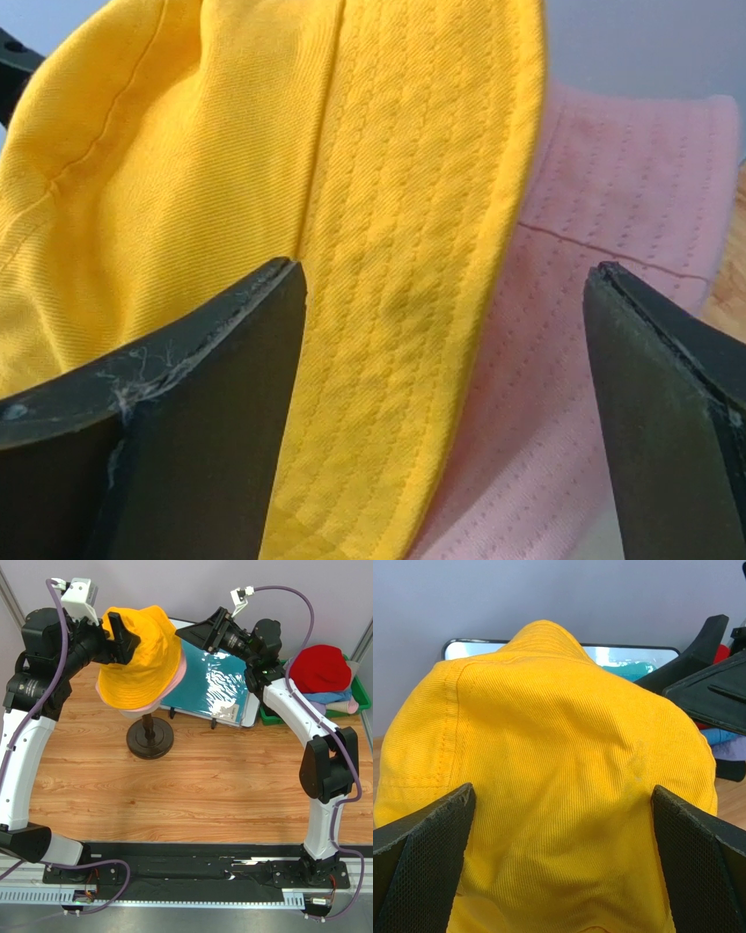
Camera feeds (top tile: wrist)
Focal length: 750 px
Prompt: How distant is the yellow brim at column 422, row 204 from the gripper fingertips? Answer in cm.
Response: 2.2

